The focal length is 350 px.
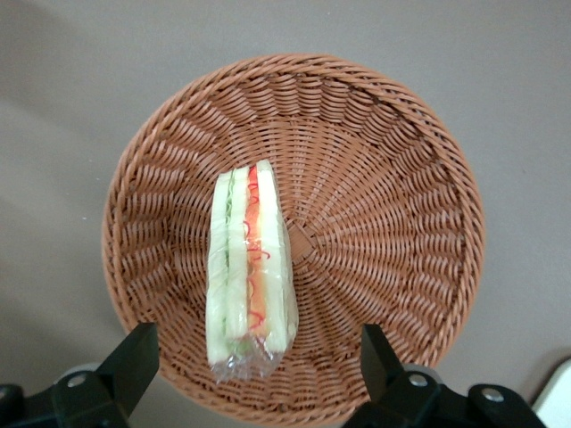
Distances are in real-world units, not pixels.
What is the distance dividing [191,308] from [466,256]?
0.236 meters

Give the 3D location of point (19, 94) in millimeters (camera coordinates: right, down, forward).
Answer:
(-234, -108, 300)

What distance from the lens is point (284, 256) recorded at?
22.8 cm

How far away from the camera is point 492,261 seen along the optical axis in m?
0.324

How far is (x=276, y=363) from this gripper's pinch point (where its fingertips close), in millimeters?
49

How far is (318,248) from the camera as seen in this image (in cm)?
30.4

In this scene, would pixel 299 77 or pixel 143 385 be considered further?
pixel 299 77

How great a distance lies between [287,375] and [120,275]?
0.545ft

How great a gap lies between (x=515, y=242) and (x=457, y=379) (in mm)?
145

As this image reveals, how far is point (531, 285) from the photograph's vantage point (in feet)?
1.075

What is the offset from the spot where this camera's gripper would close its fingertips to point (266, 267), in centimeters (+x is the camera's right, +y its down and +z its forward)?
(-0.1, -2.1, 5.5)

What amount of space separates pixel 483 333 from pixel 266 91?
302 millimetres

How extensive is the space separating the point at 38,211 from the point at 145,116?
132 mm

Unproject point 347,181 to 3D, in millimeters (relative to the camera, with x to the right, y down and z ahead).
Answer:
(51, -32, 298)

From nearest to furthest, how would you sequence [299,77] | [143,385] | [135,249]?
[143,385], [299,77], [135,249]

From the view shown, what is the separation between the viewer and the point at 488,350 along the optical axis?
33.6 centimetres

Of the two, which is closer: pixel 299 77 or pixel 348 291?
pixel 299 77

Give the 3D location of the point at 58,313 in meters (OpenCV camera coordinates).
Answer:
(-0.218, 0.090, 0.326)

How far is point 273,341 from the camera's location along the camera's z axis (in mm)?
199

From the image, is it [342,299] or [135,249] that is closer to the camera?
[135,249]

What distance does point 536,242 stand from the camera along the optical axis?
1.058 feet

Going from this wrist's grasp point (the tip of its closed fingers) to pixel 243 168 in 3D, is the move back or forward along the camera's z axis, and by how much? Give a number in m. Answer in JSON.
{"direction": "forward", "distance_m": 0.116}

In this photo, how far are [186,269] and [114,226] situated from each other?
2.93 inches

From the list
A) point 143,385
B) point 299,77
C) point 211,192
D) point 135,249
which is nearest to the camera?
point 143,385

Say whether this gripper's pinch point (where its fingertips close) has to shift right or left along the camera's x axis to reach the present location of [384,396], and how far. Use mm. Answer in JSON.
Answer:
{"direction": "right", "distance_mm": 39}

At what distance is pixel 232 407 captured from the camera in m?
0.280

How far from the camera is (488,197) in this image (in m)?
0.316
